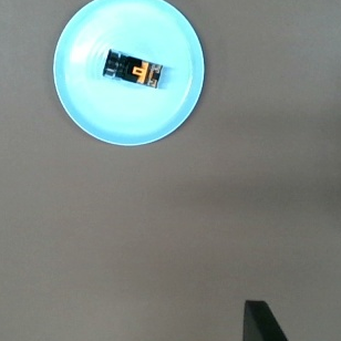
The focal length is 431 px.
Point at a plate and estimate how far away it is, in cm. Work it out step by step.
Location: (96, 114)
Edges: (53, 69), (204, 69)
Size in pixels = 204 - 53 = 151 px
Real size: about 18.6 cm
Depth = focal length * real size / size in pixels = 431 * 18.6 / 151 = 53.1 cm
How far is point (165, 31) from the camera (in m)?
0.527
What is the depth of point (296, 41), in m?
0.534
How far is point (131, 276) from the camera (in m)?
0.600
